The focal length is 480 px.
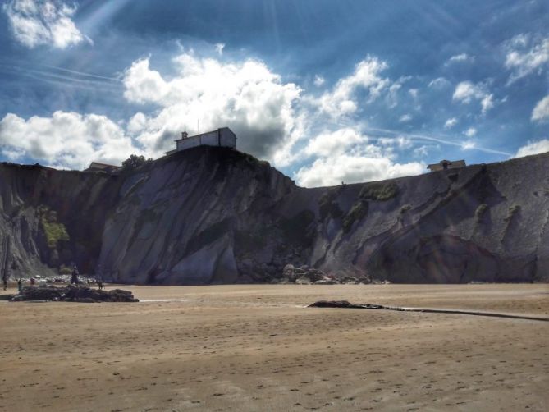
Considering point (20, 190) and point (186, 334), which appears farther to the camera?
point (20, 190)

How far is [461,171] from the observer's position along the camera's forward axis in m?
49.4

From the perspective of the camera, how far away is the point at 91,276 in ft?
182

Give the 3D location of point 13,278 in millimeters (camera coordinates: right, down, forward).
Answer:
(-27498, 7653, 50125)

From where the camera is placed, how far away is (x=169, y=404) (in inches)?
244

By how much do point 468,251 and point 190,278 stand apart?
27.5 metres

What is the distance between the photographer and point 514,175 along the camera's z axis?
4603cm

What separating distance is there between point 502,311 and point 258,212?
43899mm

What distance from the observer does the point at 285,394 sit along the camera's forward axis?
21.8 ft

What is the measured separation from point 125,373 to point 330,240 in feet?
152

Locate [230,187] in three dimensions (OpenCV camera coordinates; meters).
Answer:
(-5.53, -2.31, 59.41)

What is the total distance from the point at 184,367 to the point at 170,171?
5519 cm

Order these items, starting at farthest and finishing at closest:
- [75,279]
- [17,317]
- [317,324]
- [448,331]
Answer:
[75,279], [17,317], [317,324], [448,331]

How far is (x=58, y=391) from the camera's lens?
6863 mm

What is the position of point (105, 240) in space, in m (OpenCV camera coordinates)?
(-21.02, 4.34, 59.16)

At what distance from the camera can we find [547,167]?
145 ft

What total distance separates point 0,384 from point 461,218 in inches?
1752

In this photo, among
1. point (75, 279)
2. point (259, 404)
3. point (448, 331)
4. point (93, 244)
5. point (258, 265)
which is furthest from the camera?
point (93, 244)

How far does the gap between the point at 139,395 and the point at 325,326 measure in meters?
8.48

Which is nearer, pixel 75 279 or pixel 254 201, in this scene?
pixel 75 279

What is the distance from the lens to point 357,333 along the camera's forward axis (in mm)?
12680

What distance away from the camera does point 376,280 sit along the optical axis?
45.6 meters

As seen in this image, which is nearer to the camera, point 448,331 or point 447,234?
point 448,331
